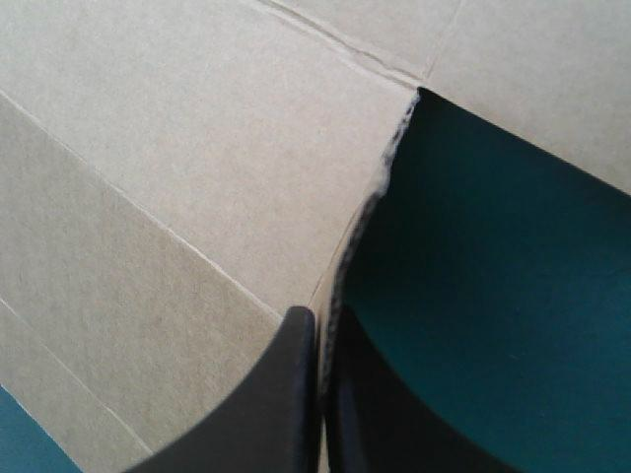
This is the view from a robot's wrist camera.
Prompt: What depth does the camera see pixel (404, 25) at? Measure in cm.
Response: Approximately 15.2 cm.

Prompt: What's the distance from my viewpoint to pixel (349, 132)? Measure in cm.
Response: Close to 17.1 cm.

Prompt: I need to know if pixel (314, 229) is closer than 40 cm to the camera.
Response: Yep

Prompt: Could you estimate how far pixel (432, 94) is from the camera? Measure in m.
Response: Around 0.153 m.

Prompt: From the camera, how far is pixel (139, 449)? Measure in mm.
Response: Roughly 316 mm from the viewpoint.

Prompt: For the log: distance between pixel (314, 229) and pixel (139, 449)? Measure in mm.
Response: I'd say 224 mm.

